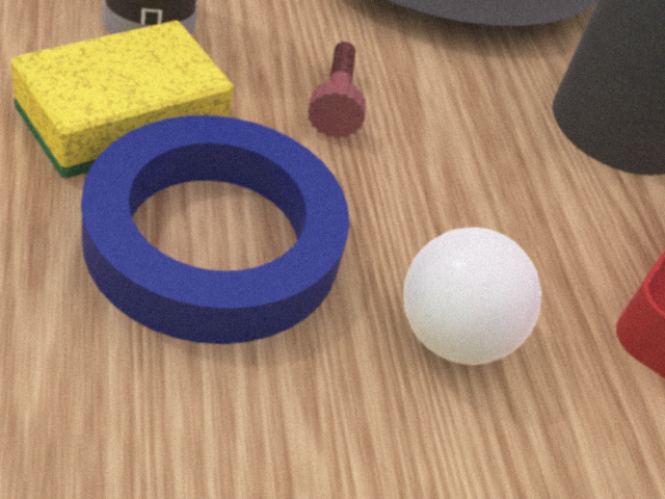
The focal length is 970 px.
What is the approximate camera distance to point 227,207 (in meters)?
0.449

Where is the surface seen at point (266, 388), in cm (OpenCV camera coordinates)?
(-2.6, 5.5, 38.6)

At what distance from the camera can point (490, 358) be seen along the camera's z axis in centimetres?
38.8

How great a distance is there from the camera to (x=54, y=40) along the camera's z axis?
506 millimetres

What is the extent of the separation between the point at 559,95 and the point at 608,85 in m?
0.045

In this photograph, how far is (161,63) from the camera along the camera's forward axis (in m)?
0.462

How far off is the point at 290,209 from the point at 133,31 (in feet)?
0.397

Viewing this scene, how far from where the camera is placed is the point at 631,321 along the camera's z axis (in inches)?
16.86

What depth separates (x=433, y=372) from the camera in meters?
0.407

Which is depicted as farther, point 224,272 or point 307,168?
point 307,168

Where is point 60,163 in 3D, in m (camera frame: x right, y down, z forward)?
(-0.122, -0.038, 0.435)

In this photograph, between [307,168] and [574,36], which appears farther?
[574,36]

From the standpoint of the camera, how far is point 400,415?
38.9 centimetres

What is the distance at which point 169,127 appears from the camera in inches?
17.41

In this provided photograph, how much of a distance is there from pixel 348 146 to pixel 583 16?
222 mm

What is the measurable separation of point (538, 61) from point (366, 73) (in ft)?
0.370

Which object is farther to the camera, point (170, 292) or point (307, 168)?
point (307, 168)
